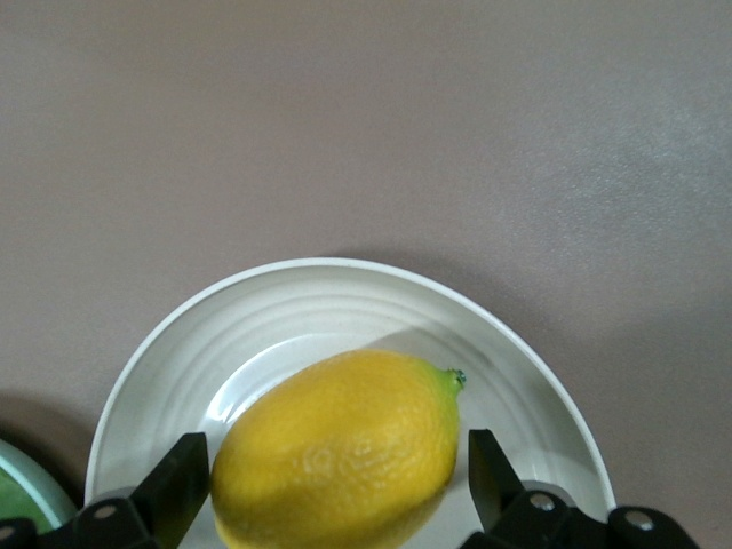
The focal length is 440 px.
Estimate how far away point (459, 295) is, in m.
0.16
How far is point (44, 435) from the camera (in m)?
0.21
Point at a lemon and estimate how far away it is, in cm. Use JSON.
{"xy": [339, 462], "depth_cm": 12.3}
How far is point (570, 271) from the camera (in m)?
0.16
